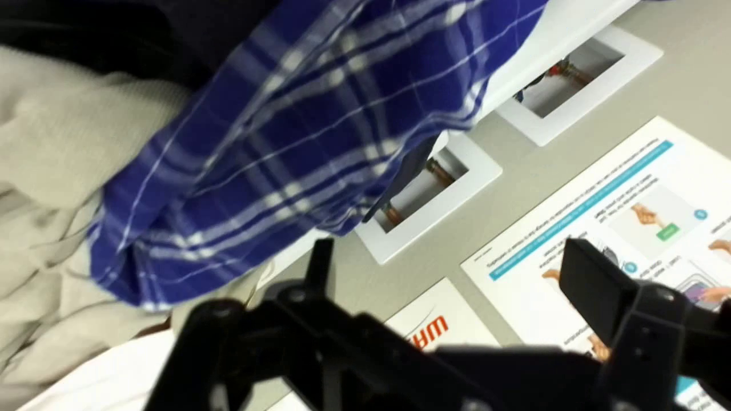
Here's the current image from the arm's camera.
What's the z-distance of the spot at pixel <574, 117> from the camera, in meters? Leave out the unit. 0.707
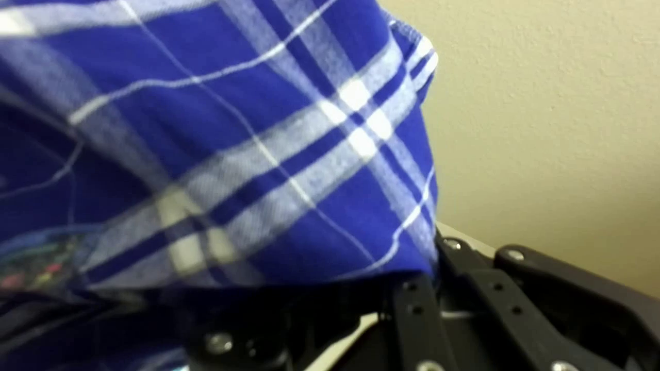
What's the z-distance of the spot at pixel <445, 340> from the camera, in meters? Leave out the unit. 0.076
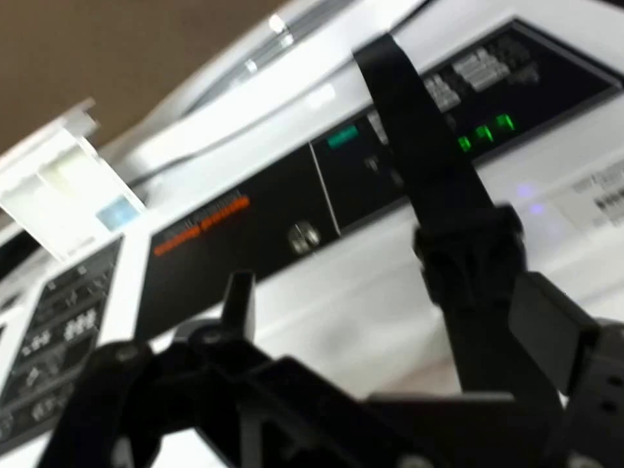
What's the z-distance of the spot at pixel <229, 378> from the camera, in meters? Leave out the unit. 0.098
